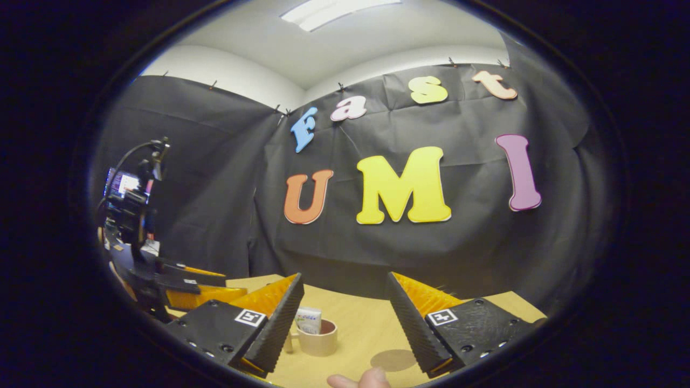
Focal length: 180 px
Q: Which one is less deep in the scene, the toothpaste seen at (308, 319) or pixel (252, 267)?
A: Closer: the toothpaste seen at (308, 319)
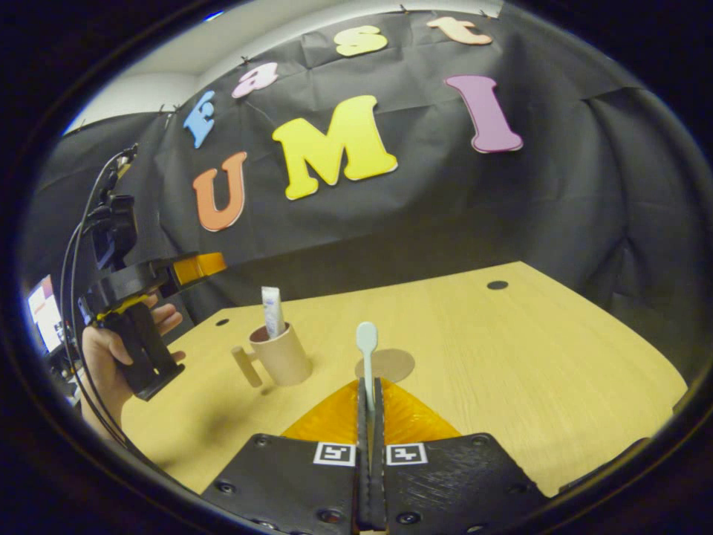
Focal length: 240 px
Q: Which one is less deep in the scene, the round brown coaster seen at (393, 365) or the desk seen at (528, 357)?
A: Closer: the desk
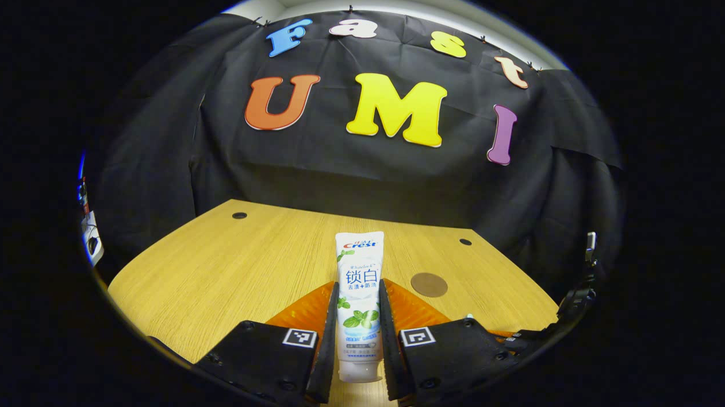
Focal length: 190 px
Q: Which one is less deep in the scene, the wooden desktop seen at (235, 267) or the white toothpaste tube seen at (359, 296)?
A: Closer: the white toothpaste tube
